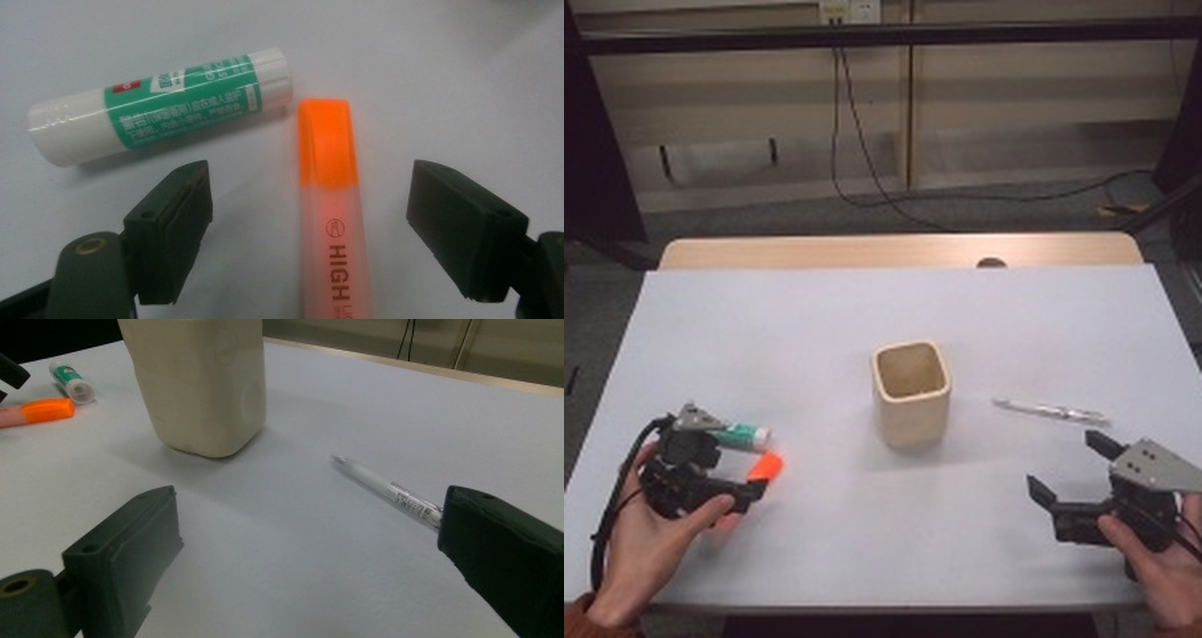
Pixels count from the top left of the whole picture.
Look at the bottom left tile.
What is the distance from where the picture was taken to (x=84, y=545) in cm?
6.0

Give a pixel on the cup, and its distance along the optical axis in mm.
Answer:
(196, 382), 186 mm

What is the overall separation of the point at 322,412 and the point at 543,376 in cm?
137.9

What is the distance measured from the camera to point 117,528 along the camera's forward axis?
66 millimetres

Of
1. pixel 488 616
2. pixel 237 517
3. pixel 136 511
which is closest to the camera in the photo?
pixel 136 511

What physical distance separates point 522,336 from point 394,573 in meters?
1.446

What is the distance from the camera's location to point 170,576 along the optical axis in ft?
0.508

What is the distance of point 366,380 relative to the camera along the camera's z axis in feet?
1.182

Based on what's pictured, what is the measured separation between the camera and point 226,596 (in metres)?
0.146

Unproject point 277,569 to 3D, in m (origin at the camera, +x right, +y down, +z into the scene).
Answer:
(-0.002, 0.050, 0.157)

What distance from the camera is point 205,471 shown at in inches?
8.88

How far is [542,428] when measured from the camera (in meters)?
0.263

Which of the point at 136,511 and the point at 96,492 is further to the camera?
the point at 96,492

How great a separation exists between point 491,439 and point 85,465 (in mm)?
345

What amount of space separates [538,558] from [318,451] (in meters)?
0.188

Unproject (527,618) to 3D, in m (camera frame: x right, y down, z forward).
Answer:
(0.056, 0.032, 0.065)

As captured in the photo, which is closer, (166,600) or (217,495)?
(166,600)

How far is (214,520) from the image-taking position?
0.186 metres

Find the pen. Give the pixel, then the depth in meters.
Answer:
(390,491), 0.195 meters
